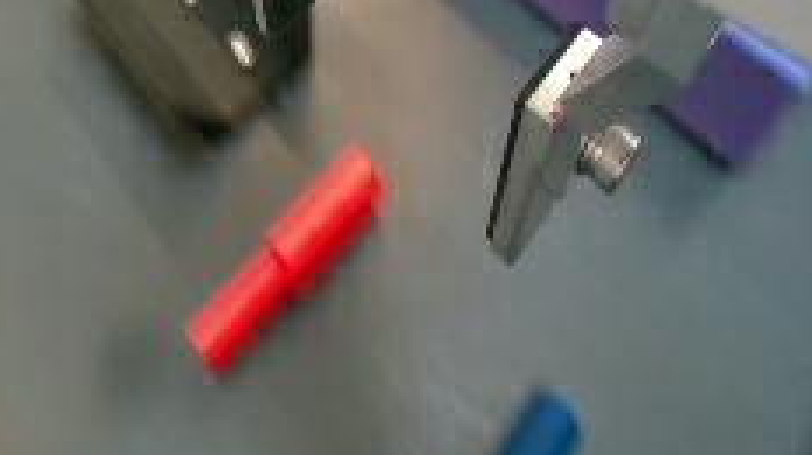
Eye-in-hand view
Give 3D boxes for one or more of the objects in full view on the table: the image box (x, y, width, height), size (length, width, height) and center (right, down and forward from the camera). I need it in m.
- red cylindrical peg: [186, 147, 196, 227]; [0.098, 0.024, 0.021]; [-0.051, 0.011, 0.243] m

